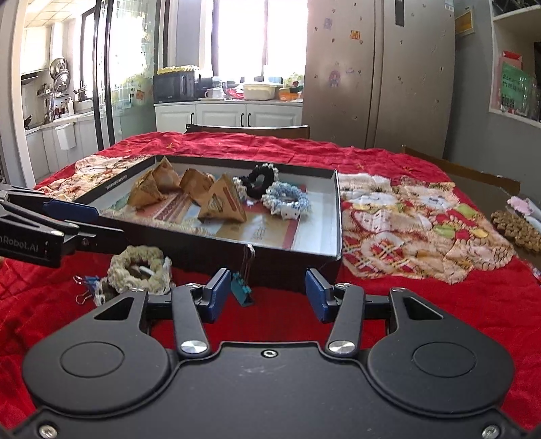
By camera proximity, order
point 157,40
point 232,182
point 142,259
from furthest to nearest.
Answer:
point 157,40 > point 232,182 > point 142,259

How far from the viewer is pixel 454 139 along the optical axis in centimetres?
116.7

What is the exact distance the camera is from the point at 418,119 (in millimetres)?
1210

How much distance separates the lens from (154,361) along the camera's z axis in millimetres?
46

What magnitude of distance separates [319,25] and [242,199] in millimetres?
1336

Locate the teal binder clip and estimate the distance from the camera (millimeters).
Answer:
(242,292), 192 millimeters

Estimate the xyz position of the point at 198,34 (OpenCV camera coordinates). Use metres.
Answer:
(-0.680, -1.724, 1.930)

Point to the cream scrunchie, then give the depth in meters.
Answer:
[139, 267], 0.198 meters

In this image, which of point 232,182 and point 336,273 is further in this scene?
point 232,182

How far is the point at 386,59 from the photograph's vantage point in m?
1.111

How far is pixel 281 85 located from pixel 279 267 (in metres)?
2.034

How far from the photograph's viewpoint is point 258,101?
178.2cm

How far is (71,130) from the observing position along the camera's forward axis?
6.897 feet

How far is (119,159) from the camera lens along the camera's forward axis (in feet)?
1.734

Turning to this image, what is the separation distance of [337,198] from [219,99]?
188.3 cm

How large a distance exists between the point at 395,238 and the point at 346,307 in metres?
0.233

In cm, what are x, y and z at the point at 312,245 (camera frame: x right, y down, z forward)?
(4.5, 3.4, 25.5)

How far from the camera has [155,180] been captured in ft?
1.119

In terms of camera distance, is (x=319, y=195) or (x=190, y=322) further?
(x=319, y=195)
